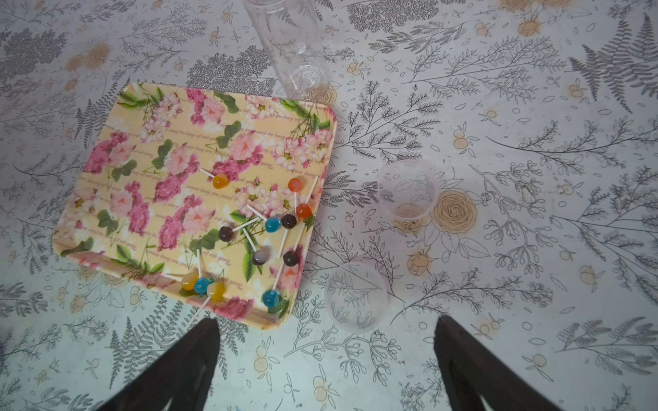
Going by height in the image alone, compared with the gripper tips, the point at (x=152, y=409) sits lower.
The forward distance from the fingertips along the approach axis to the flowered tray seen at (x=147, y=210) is 6.7 in.
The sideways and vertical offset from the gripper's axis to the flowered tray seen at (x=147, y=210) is 8.2 in left and 1.6 in down.
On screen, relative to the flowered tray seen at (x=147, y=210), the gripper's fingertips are lower.
